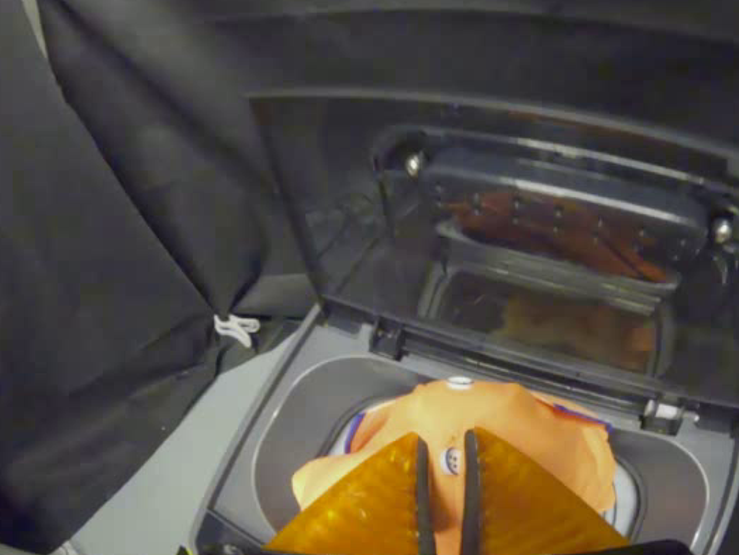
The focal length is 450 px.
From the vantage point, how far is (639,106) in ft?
1.31

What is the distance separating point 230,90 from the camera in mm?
630

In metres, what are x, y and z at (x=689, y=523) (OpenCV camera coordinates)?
(0.205, 0.203, 0.207)

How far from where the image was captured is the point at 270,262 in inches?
42.34

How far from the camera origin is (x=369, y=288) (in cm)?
33.7

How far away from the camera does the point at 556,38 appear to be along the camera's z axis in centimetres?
37.6

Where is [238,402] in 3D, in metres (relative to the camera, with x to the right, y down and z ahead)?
(-0.361, 0.379, 1.141)

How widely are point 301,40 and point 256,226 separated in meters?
0.54

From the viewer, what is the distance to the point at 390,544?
83mm

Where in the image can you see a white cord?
(237, 324)

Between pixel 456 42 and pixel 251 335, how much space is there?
3.151 ft

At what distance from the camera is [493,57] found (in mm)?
430

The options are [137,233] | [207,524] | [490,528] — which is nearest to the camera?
[490,528]

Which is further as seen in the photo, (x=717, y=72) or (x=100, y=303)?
(x=100, y=303)

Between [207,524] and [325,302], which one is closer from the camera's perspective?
[207,524]

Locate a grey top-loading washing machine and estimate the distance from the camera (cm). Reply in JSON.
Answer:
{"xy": [286, 404], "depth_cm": 33.9}

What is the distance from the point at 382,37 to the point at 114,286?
830mm

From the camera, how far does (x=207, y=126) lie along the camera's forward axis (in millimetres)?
722

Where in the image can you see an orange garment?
(525, 416)

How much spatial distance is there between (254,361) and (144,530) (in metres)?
0.68
